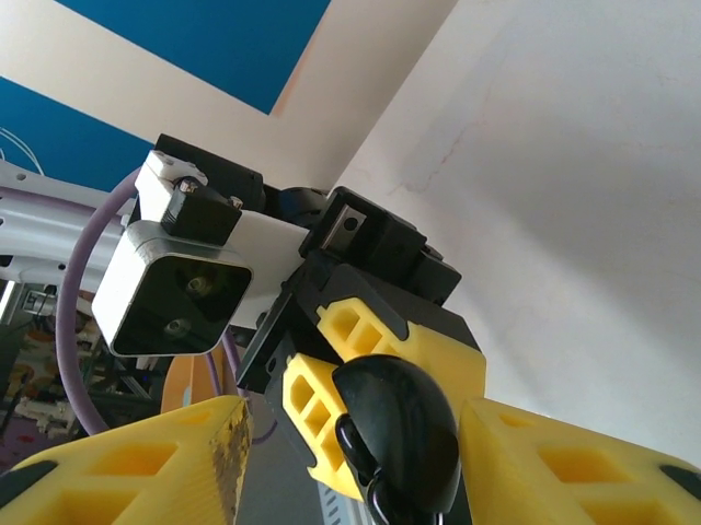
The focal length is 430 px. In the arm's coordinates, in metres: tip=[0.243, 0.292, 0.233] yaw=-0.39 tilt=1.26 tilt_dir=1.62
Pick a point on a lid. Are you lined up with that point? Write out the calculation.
Lid: at (405, 439)
Where the gripper would land if it went straight down: (378, 421)
Gap right in the picture: about 0.006 m
Gap up in the picture: about -0.004 m
Picture right, in the arm's axes = (cos(yaw), sin(yaw)) = (cos(-0.39), sin(-0.39)) = (0.925, -0.380)
Picture up, in the arm's axes = (-sin(yaw), cos(yaw)) = (0.380, 0.925)
Move = gap right * picture right + gap up * picture up = 0.006 * (0.925, -0.380) + (-0.004) * (0.380, 0.925) = (0.004, -0.006) m
New position = tip + move = (0.243, 0.292) + (0.004, -0.006) = (0.247, 0.286) m
Length of the move = sqrt(0.004^2 + (-0.006)^2) = 0.007 m
Lined up (within 0.02 m)? 0.007 < 0.02, so yes
